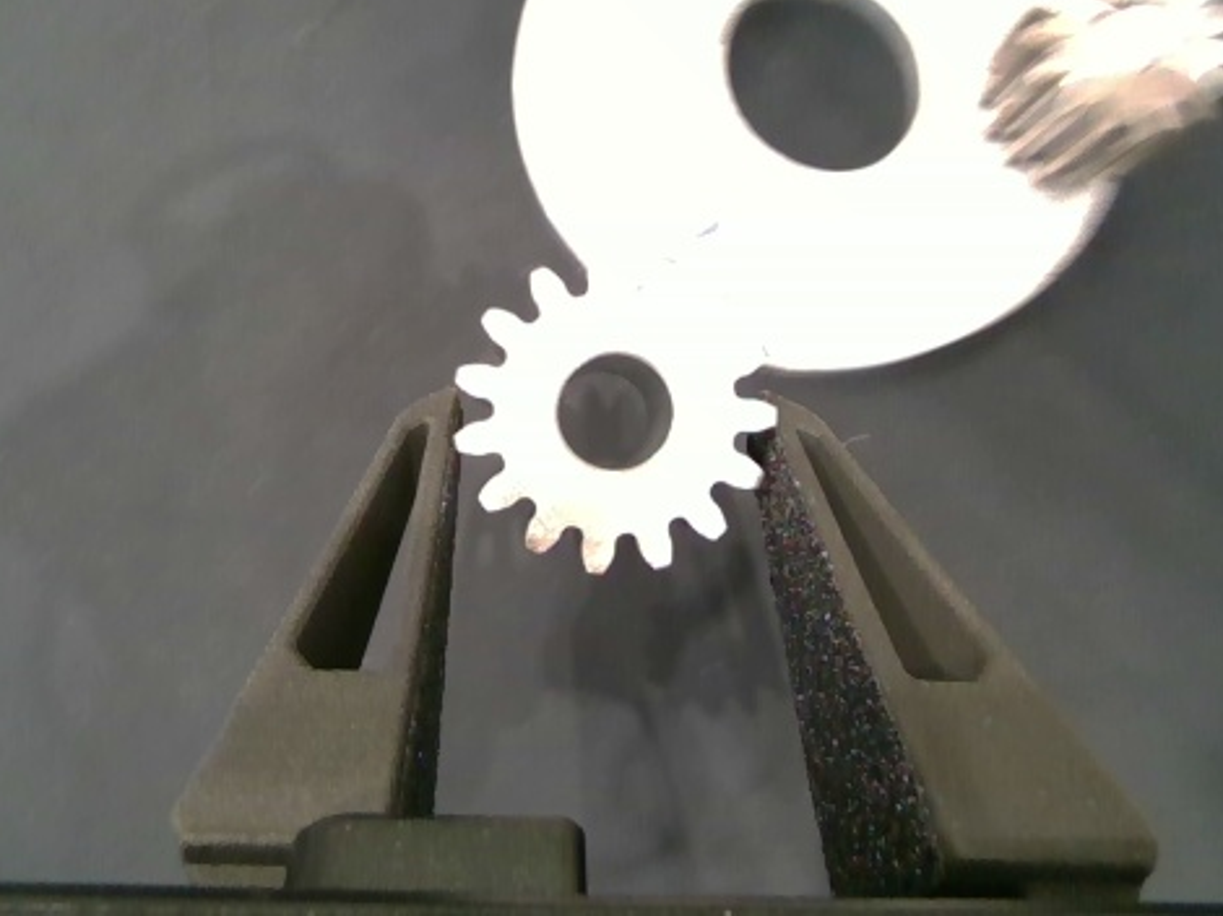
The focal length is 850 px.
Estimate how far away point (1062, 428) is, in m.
0.201
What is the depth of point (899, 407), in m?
0.201
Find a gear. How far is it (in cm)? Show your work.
Position in the image: (664, 331)
Edges: (584, 563), (636, 287)
Size in pixels = √((636 − 584)² + (563 − 287)²) = 281 px
True size ≈ 3.6 cm
Depth = focal length × true size ÷ size in pixels = 850 × 3.6 ÷ 281 = 10.9 cm
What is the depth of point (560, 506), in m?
0.107
